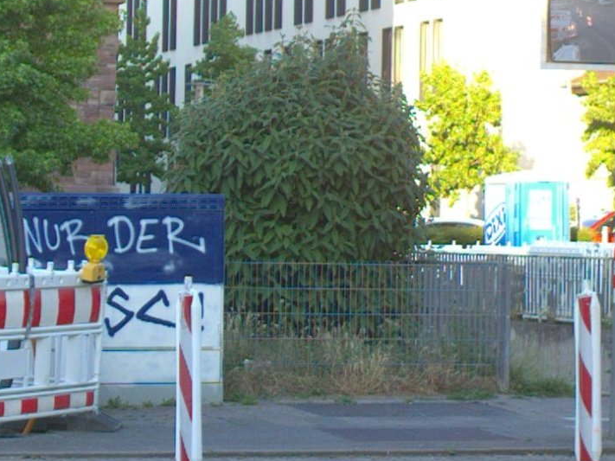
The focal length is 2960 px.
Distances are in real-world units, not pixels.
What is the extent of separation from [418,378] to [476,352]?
0.69 metres

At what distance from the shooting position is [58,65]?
5077 cm

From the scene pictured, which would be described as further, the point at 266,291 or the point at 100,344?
the point at 266,291

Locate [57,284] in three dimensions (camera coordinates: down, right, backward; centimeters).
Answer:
(37, -169, -1998)

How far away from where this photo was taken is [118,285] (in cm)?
2051

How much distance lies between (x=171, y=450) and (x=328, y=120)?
6.69 metres

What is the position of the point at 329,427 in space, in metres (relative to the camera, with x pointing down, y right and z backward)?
(1.39, 0.15, -21.10)

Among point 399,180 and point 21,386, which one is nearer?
point 21,386

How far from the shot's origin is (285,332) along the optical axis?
25058 millimetres

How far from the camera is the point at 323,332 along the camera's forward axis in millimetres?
24799

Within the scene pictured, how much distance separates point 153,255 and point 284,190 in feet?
9.49

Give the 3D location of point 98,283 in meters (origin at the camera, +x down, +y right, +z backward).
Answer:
(0.36, -1.43, -20.33)

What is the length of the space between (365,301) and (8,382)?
5.11 meters

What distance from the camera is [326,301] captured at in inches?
1009

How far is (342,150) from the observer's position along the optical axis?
25223 mm

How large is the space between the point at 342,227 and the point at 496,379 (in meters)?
2.13

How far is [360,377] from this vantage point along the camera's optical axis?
2385cm

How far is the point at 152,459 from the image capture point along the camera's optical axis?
19.1 meters

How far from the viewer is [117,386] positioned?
20.6 meters

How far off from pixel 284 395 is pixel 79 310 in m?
3.46

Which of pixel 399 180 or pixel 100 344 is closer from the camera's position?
pixel 100 344
